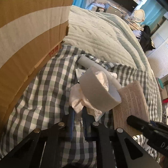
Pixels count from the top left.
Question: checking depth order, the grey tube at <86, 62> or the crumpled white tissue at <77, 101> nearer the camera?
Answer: the crumpled white tissue

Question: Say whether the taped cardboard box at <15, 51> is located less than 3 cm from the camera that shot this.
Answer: no

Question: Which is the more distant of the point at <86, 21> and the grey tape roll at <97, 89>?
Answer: the point at <86, 21>

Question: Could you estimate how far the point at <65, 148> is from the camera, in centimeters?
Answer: roughly 8.8 cm

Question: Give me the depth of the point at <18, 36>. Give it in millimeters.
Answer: roughly 40 mm

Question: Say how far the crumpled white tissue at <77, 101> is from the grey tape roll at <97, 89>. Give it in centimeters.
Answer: roughly 3.3 cm

